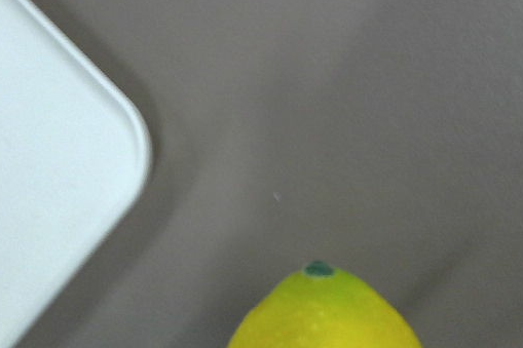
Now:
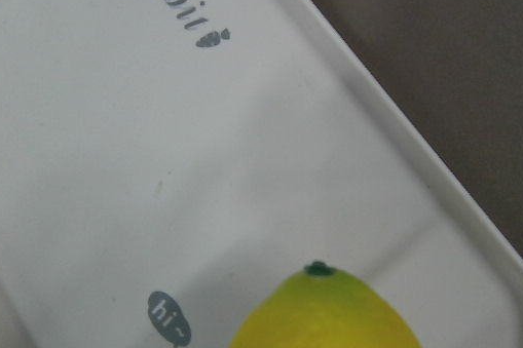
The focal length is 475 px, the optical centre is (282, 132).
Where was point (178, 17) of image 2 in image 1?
out of view
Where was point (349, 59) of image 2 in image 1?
out of view
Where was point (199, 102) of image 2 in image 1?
out of view
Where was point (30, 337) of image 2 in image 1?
out of view
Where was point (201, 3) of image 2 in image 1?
out of view
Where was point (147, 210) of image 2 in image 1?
out of view
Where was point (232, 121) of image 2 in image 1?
out of view
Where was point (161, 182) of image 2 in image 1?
out of view
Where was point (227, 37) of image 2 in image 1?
out of view
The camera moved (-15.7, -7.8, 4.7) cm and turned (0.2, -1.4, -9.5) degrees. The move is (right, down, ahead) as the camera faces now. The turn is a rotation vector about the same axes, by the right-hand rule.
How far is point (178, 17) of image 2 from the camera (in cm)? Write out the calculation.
Match in image 1: out of view, so can't triangulate
Depth ~ 22.6 cm
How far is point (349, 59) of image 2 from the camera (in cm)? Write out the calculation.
Match in image 1: out of view, so can't triangulate
Depth ~ 19.5 cm
